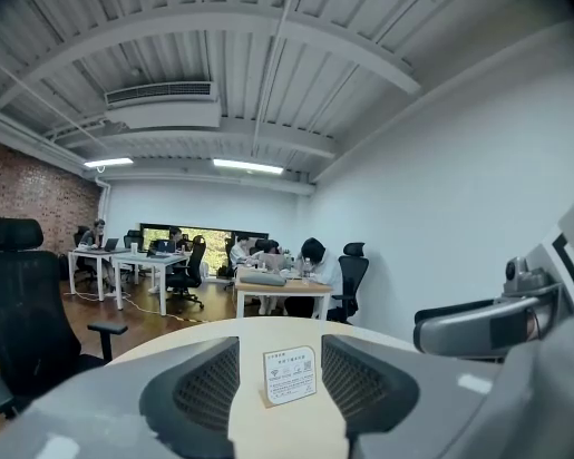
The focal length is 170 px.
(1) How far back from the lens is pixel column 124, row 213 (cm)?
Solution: The depth is 332.2 cm.
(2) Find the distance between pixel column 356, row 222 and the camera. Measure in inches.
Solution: The depth is 88.1 in.
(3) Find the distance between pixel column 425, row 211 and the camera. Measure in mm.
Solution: Depth: 1275 mm.
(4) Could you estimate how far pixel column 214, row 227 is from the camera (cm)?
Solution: Somewhere near 395.3 cm.
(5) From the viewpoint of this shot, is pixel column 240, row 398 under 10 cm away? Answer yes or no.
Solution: No
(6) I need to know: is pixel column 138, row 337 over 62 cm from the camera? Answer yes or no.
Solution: Yes
